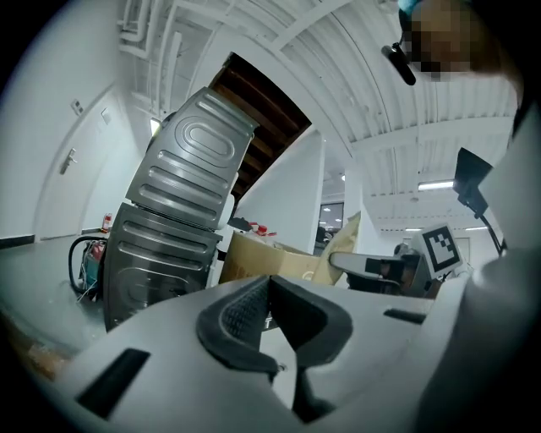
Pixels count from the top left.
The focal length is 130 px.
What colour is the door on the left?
The door on the left is white.
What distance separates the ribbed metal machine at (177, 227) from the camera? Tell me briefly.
0.518 m or so.
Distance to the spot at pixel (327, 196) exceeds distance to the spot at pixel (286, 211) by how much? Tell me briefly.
Just about 2.925 m.
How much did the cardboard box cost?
Can't tell from the photo.
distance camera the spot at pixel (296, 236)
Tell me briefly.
The spot at pixel (296, 236) sits about 1.260 m away.
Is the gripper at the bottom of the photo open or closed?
The gripper looks partly open, with a gap between its two fingers.
